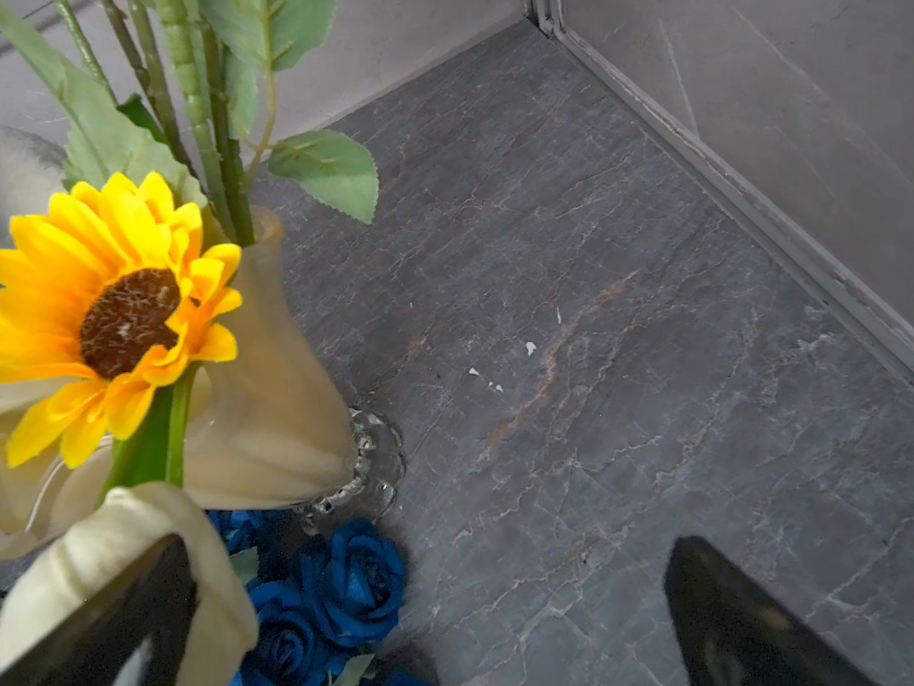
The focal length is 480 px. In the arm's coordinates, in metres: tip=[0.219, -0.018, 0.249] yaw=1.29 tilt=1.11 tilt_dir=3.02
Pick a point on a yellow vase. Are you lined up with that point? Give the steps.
Yellow vase: at (269, 433)
Going straight down, the gripper lands at: (561, 623)
Offset right in the image: about -0.107 m
Offset up in the image: about 0.060 m
Image right, in the arm's axes = (cos(yaw), sin(yaw)) = (cos(1.29), sin(1.29)) = (0.277, 0.961)
Image up, in the arm's axes = (-sin(yaw), cos(yaw)) = (-0.961, 0.277)
Move = offset right * image right + offset up * image up = -0.107 * (0.277, 0.961) + 0.060 * (-0.961, 0.277) = (-0.087, -0.086) m
Goal = tip + move = (0.219, -0.018) + (-0.087, -0.086) = (0.132, -0.104) m
Length of the move = sqrt((-0.087)^2 + (-0.086)^2) = 0.122 m
Lined up (within 0.02 m)? 0.122 >= 0.02, so no
